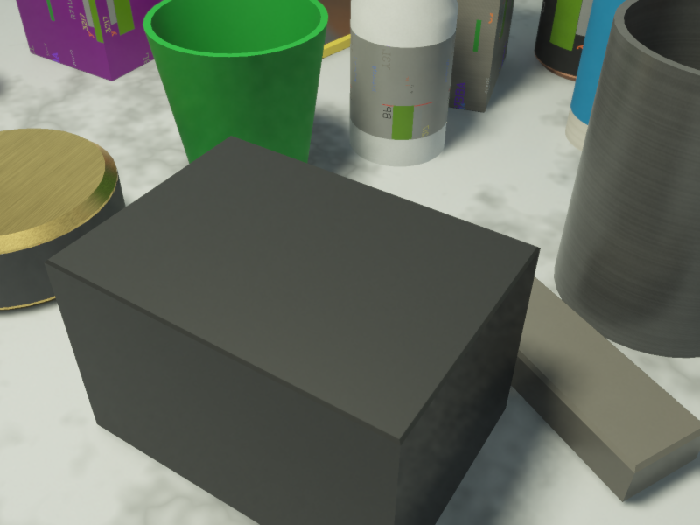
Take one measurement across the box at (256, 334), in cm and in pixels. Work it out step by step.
Physical size: about 14.4 cm
Edge pixels: (49, 259), (497, 421)
Size in the image = sqrt((497 - 49)^2 + (421 - 259)^2) = 476 px
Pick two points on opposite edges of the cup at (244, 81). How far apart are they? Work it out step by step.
Physical size: about 6.5 cm
Edge pixels: (162, 81), (318, 81)
Size in the image = 318 - 162 = 156 px
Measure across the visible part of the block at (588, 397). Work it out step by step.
Physical size: about 3.4 cm
Edge pixels: (557, 433), (625, 356)
Size in the image = sqrt((625 - 557)^2 + (433 - 356)^2) = 103 px
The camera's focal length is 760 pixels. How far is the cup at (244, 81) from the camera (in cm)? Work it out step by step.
Depth = focal length * physical size / size in the image = 760 * 6.5 / 156 = 31.7 cm
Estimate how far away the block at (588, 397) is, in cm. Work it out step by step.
Depth = focal length * physical size / size in the image = 760 * 3.4 / 103 = 25.1 cm
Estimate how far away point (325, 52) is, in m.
0.459
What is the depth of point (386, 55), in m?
0.336
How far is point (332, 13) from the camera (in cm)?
49.5
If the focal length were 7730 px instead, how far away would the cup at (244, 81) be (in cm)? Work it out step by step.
Depth = focal length * physical size / size in the image = 7730 * 6.5 / 156 = 322.1 cm
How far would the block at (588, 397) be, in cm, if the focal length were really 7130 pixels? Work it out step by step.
Depth = focal length * physical size / size in the image = 7130 * 3.4 / 103 = 235.4 cm
